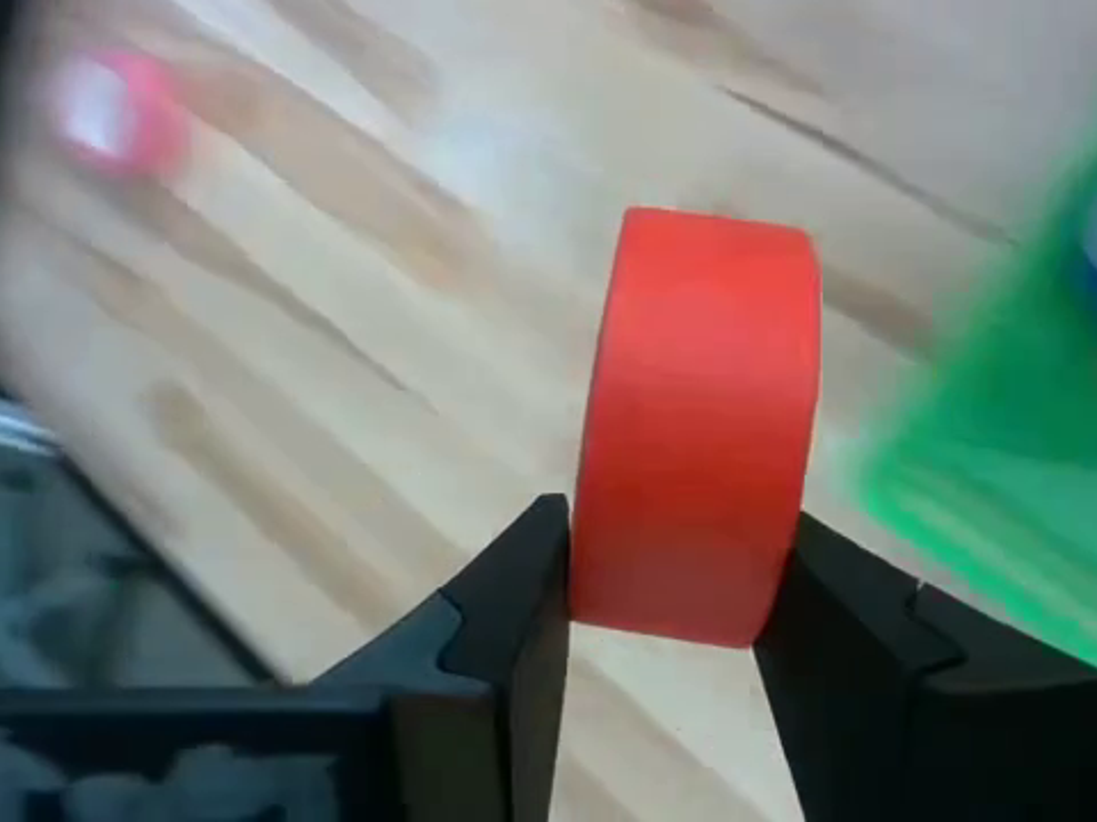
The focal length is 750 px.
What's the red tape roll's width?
Around 24 millimeters.
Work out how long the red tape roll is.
Around 53 millimeters.
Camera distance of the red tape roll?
Around 82 millimeters.
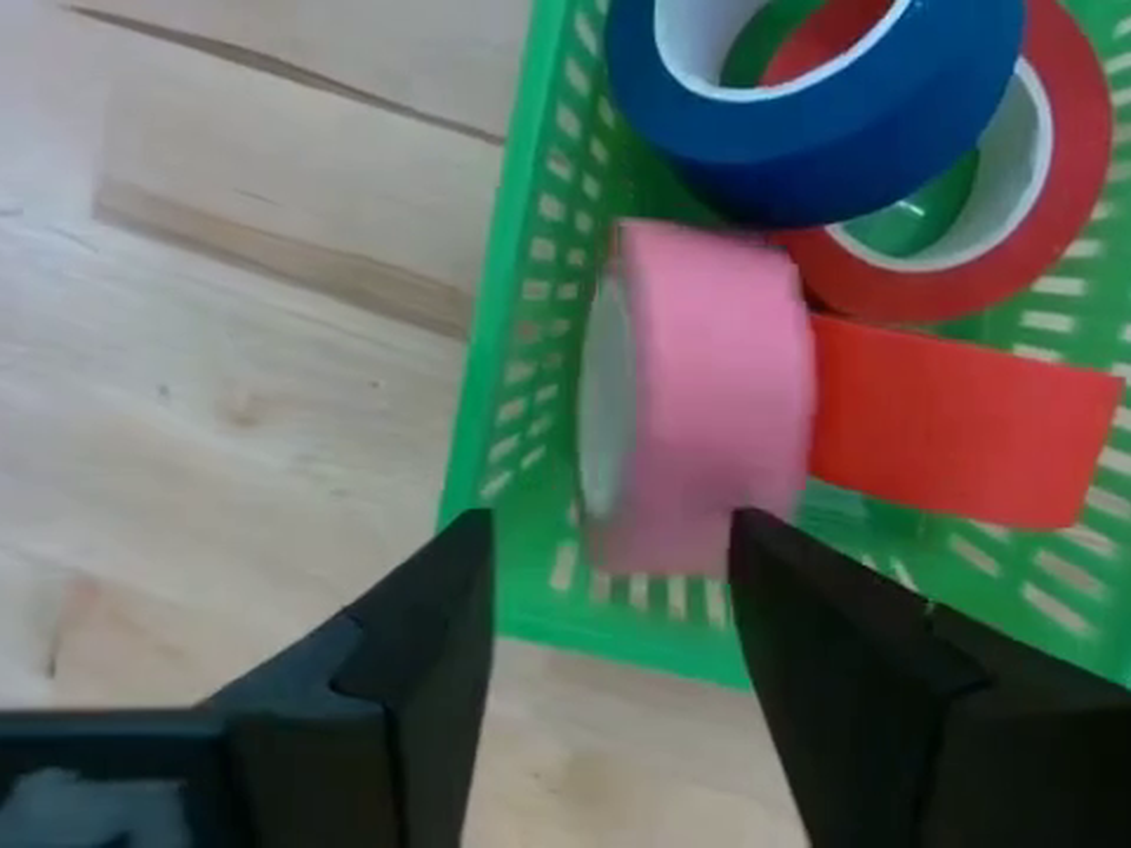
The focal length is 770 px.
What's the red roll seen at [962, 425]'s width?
Around 25 millimeters.
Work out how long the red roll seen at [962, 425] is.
Around 41 millimeters.
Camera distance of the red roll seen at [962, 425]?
Around 108 millimeters.
